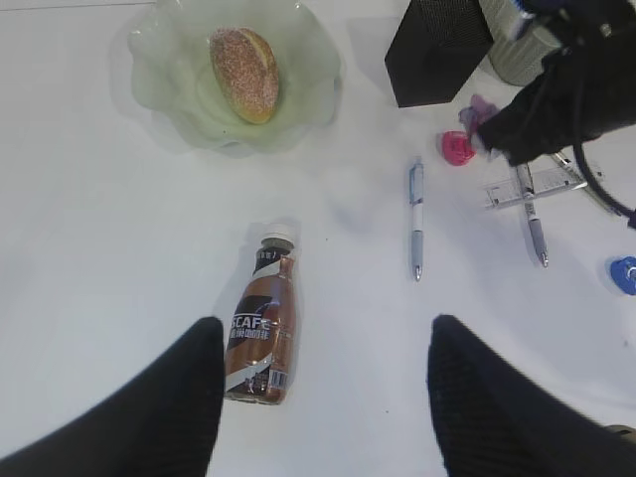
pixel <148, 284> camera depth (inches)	18.5
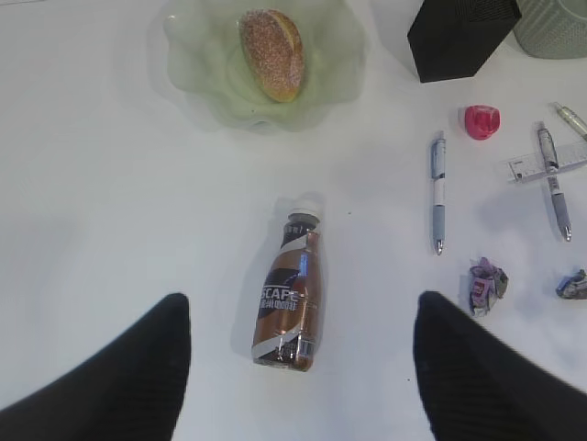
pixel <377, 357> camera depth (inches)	18.1
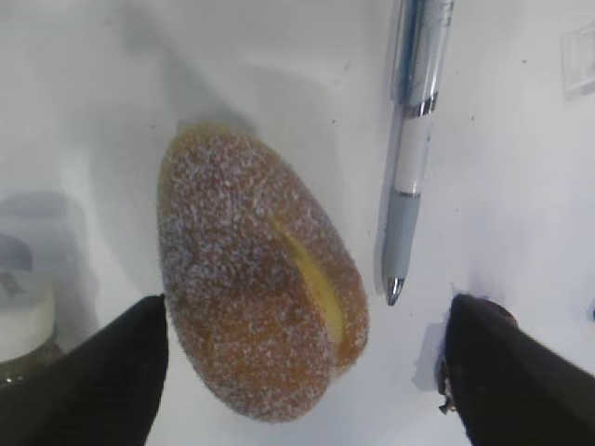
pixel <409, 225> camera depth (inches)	7.6
